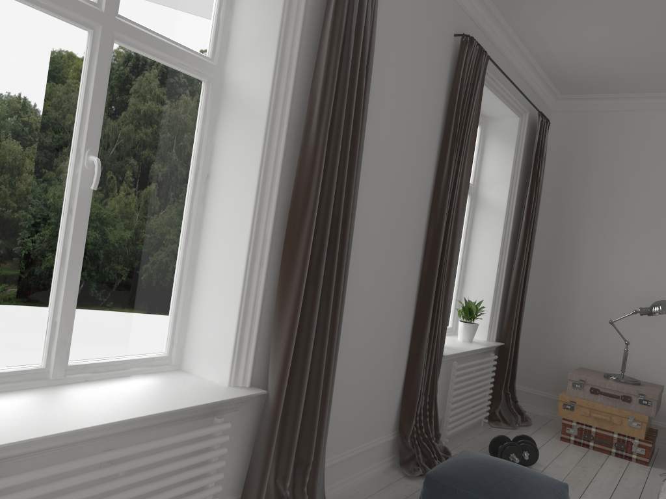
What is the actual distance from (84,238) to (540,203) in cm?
459

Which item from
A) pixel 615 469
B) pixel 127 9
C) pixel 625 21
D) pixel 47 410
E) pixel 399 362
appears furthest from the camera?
pixel 615 469

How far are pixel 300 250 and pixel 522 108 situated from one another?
3.29 m

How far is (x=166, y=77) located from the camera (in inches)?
89.5

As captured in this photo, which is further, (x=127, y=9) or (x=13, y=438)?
(x=127, y=9)

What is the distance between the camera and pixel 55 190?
1.96 metres

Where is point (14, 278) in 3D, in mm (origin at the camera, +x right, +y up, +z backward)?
(-1039, -94, -1882)

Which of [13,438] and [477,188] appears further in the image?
[477,188]

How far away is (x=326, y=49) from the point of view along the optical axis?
238cm

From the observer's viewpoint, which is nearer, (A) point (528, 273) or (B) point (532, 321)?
(A) point (528, 273)

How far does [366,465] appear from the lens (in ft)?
10.8

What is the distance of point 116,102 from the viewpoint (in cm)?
211

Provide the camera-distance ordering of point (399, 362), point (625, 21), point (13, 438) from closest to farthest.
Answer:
point (13, 438) → point (399, 362) → point (625, 21)

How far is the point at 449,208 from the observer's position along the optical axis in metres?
3.70

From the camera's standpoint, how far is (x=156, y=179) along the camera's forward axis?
230 centimetres

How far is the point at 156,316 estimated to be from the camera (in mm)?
2383

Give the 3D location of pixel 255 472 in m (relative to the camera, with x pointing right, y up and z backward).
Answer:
(-0.31, -0.89, -2.30)

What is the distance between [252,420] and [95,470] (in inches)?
32.1

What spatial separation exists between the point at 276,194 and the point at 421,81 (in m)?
1.41

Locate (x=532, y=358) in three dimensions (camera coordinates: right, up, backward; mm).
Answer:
(1915, -1043, -5523)

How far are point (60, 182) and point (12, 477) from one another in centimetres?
96

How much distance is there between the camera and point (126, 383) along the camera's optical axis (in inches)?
84.7

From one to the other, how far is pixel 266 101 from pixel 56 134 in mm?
793
